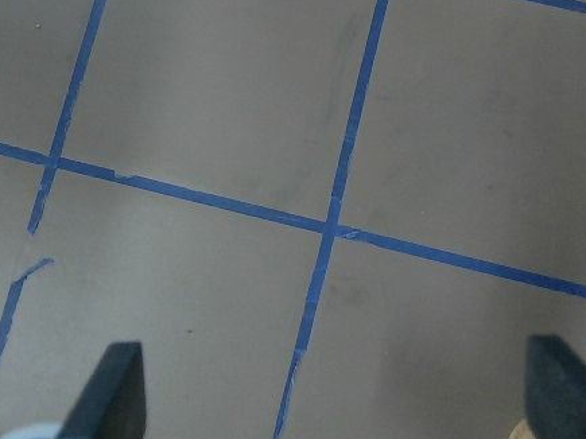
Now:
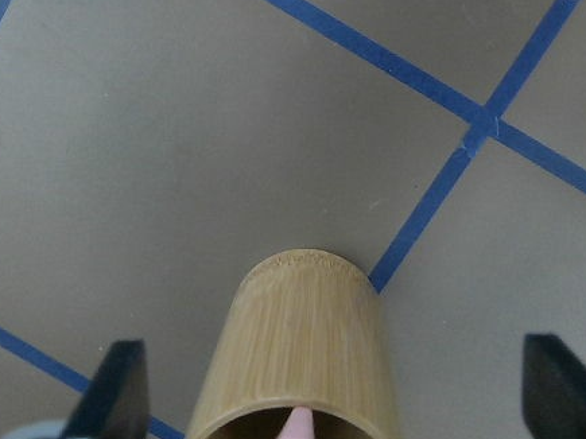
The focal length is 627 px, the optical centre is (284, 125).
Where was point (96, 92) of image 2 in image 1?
[380, 354]
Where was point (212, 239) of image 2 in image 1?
[478, 426]
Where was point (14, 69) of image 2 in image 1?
[327, 356]
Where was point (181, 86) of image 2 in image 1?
[430, 334]
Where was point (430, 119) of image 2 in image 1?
[579, 306]
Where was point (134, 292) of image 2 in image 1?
out of view
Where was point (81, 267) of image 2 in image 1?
out of view
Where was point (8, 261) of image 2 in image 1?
out of view
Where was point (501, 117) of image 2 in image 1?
out of view
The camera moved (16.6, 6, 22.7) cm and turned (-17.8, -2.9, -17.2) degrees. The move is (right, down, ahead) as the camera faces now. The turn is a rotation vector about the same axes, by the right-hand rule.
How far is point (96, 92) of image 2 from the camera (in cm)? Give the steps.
Match in image 1: (380, 354)
Lens distortion: small
With the camera's turn undone = (380, 354) rotated by (17.8, 2.9, 17.2) degrees = (365, 174)
Parallax in x = 365 − 96 = 269 px
Pixels from centre = 365 − 284 = 81 px
Depth = (focal length × move right − pixels from centre × move ahead) / parallax = (627 × 16.6 − 81 × 22.7) / 269 = (10408.2 − 1838.7) / 269 = 8569.5 / 269 = 31.9 cm
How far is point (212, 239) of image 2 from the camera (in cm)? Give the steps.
Match in image 1: (478, 426)
Lens distortion: small
With the camera's turn undone = (478, 426) rotated by (17.8, 2.9, 17.2) degrees = (429, 259)
Parallax in x = 429 − 212 = 217 px
Pixels from centre = 429 − 284 = 145 px
Depth = (focal length × move right − pixels from centre × move ahead) / parallax = (627 × 16.6 − 145 × 22.7) / 217 = (10408.2 − 3291.5) / 217 = 7116.7 / 217 = 32.8 cm
